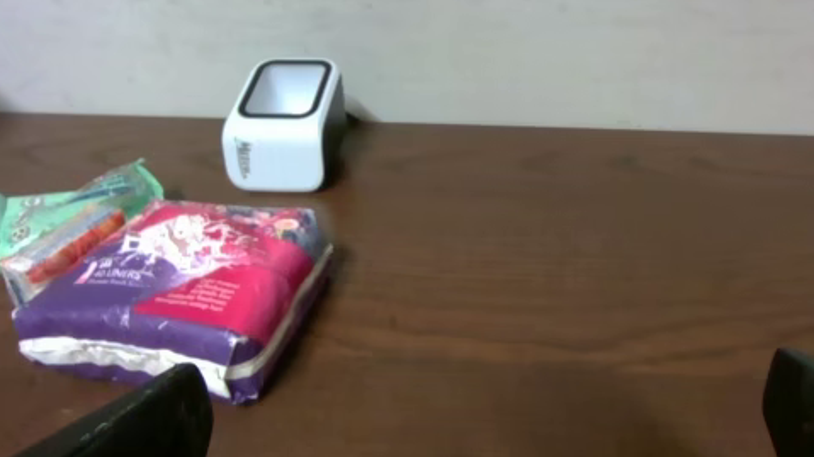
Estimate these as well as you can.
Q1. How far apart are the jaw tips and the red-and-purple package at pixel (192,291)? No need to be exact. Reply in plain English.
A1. Straight-line range from the fingertips to the red-and-purple package at pixel (192,291): 244mm.

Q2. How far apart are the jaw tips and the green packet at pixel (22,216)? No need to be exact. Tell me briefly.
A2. Straight-line range from the fingertips to the green packet: 444mm.

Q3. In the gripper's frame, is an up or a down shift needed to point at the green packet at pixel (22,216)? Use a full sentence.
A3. In the gripper's frame, pointing straight at the green packet at pixel (22,216) requires the gripper to move down.

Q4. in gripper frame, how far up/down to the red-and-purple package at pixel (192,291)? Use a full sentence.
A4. The gripper's vertical error to the red-and-purple package at pixel (192,291), expressed in its own frame, is 89mm down.

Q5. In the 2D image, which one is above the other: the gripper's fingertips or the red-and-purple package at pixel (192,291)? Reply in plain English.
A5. In the 2D image, the red-and-purple package at pixel (192,291) is above the gripper's fingertips.

